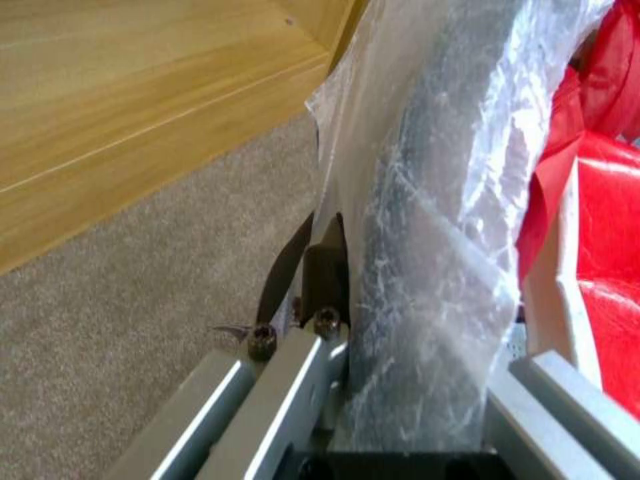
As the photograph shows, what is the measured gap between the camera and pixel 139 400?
0.33 meters

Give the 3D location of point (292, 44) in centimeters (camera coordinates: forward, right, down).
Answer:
(53.4, -4.1, -24.4)

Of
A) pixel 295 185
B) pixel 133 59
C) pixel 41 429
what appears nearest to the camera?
pixel 41 429

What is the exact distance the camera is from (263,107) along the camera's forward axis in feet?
1.65

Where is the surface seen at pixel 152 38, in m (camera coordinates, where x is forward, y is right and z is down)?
(0.422, -0.215, -0.199)

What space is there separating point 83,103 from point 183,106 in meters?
0.10

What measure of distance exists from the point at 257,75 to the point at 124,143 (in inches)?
7.71

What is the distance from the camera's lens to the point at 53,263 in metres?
0.35

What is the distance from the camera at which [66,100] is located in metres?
0.34

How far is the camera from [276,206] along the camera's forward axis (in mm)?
496

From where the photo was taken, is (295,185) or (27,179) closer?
(27,179)

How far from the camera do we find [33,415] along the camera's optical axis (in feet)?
0.97

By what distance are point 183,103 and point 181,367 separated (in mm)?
236

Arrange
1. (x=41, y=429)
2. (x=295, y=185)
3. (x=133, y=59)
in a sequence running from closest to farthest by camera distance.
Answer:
(x=41, y=429), (x=133, y=59), (x=295, y=185)

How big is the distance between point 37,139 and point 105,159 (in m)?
0.06

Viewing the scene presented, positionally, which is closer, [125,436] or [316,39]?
[125,436]

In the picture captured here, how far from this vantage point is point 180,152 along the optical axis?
16.74 inches

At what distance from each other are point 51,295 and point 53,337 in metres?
0.04

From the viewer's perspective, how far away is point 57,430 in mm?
296

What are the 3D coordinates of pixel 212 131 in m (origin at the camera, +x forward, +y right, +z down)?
(0.449, -0.145, -0.115)

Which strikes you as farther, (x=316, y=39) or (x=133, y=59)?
(x=316, y=39)

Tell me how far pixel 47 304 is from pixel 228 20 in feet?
1.22

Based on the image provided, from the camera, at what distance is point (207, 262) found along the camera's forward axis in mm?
417
